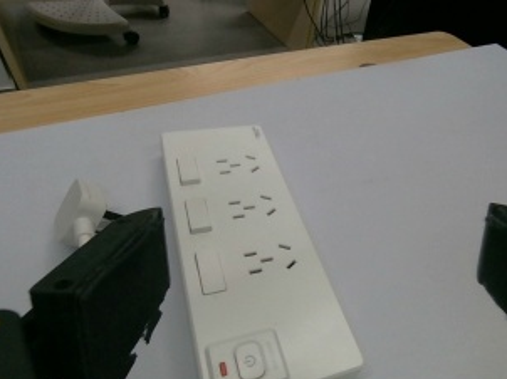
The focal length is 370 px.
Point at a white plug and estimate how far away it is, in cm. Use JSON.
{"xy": [84, 207], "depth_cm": 22.1}
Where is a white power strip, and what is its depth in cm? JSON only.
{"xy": [274, 339], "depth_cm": 19.5}
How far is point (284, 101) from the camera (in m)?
0.397
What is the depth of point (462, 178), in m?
0.355
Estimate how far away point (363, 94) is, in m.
0.431
